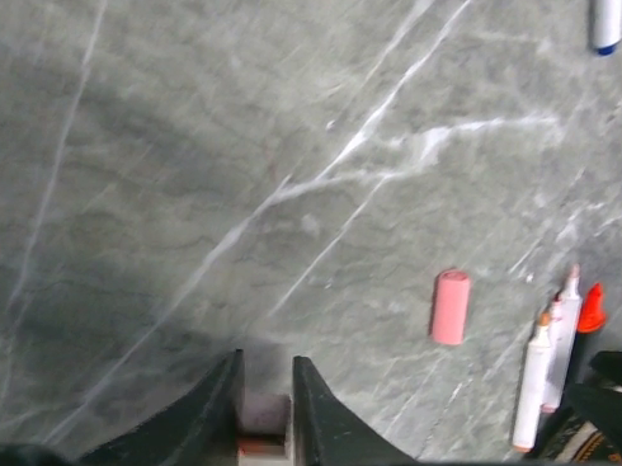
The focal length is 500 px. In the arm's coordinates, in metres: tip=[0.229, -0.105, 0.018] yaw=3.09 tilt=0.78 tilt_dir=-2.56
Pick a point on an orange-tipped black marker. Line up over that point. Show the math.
Orange-tipped black marker: pixel (593, 316)
Where the gripper would land: (249, 350)
Offset right in the picture ≈ 0.238 m
Offset up in the picture ≈ -0.054 m (as if seen from straight overhead; perspective puts the point's pixel above the landing spot)
Picture right, in the arm's axes = (cos(yaw), sin(yaw)) = (cos(3.09), sin(3.09)) = (-0.999, 0.052)
Picture up, in the arm's axes = (-sin(yaw), cos(yaw)) = (-0.052, -0.999)
Move = offset right · picture right + offset up · picture up = 0.238 · (-0.999, 0.052) + (-0.054) · (-0.052, -0.999) = (-0.235, 0.066) m
Goal = tip + move = (0.229, -0.105) + (-0.235, 0.066) = (-0.006, -0.039) m
Length of the move = √((-0.235)² + 0.066²) = 0.244 m
Already lined up (within 0.02 m)? 0.244 ≥ 0.02, so no
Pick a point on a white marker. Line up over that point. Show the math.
White marker: pixel (540, 351)
Where the gripper would land: (249, 350)
Offset right in the picture ≈ 0.193 m
Offset up in the picture ≈ -0.065 m
Picture right, in the arm's axes = (cos(yaw), sin(yaw)) = (cos(3.09), sin(3.09)) = (-0.999, 0.052)
Picture up, in the arm's axes = (-sin(yaw), cos(yaw)) = (-0.052, -0.999)
Move = offset right · picture right + offset up · picture up = 0.193 · (-0.999, 0.052) + (-0.065) · (-0.052, -0.999) = (-0.189, 0.075) m
Goal = tip + move = (0.229, -0.105) + (-0.189, 0.075) = (0.040, -0.030) m
Length of the move = √((-0.189)² + 0.075²) = 0.203 m
Already lined up (within 0.02 m)? 0.203 ≥ 0.02, so no
